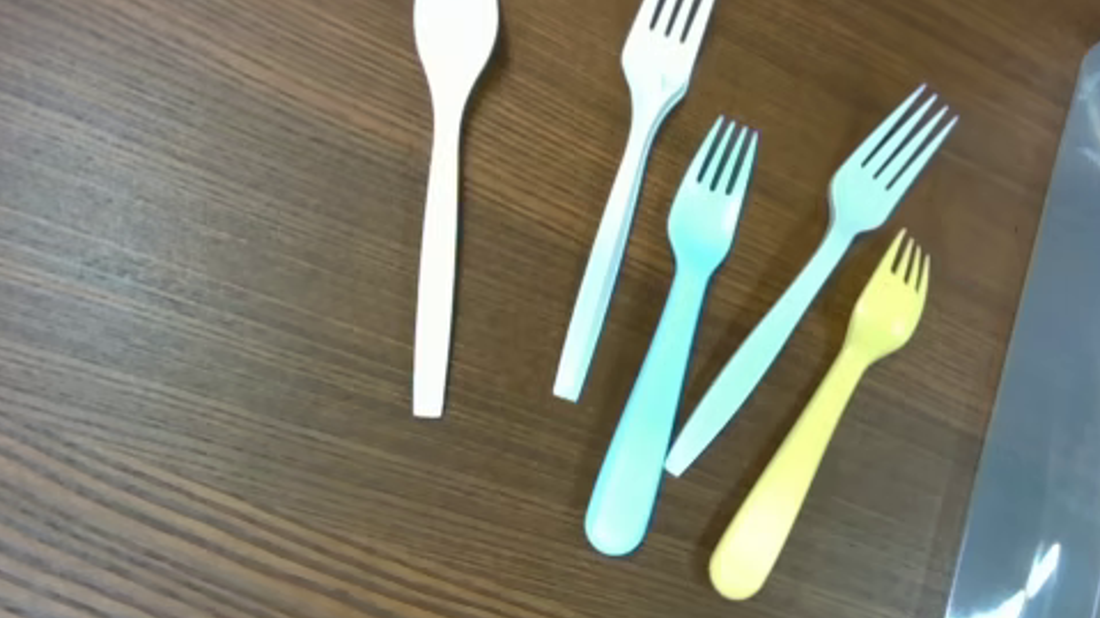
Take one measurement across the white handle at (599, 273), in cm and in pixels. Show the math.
True size ≈ 11.1 cm
Edges: (560, 397), (652, 106)
Size in pixels = sqrt((652 - 560)^2 + (397 - 106)^2) = 305 px
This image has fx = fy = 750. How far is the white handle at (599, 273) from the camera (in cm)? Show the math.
Distance = focal length * true size / size in pixels = 750 * 11.1 / 305 = 27.3 cm
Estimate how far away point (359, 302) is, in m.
0.245
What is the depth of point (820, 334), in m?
0.288
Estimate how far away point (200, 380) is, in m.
0.231
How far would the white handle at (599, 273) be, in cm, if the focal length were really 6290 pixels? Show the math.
Distance = focal length * true size / size in pixels = 6290 * 11.1 / 305 = 228.9 cm
